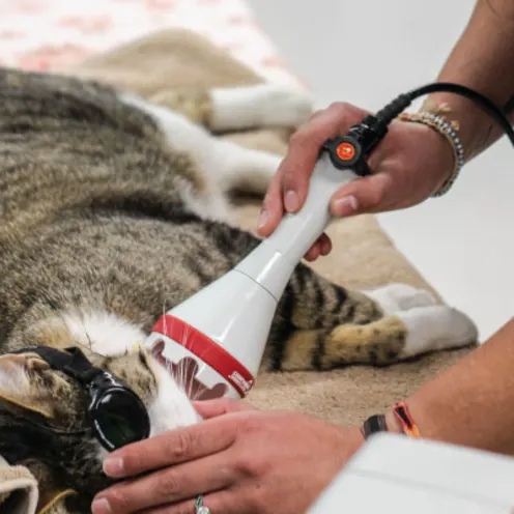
Input: Which lies at a shorter distance from the camera: point (182, 248) or the laser therapy handpiece?
Output: It's the laser therapy handpiece.
Input: Can you see whether the green tinted lens or the gold bracelet at pixel (447, 135) is farther from the camera?
Output: The gold bracelet is the more distant one.
Input: How far into the scene is point (94, 404), counting from the camera (millimeters)?
Output: It's 731 millimeters away.
Input: Can you tell how far point (65, 401) is from the camera (millimeters)?
Output: 755 millimeters from the camera.
Input: Compute the depth of point (376, 196) in camera coordinates. I need it in millimeters.
Output: Point (376, 196) sits about 866 millimeters away.
Input: How far does the gold bracelet at pixel (447, 135) sit from the laser therapy handpiece at pixel (258, 280) (millimeters)?
Output: 229 millimeters
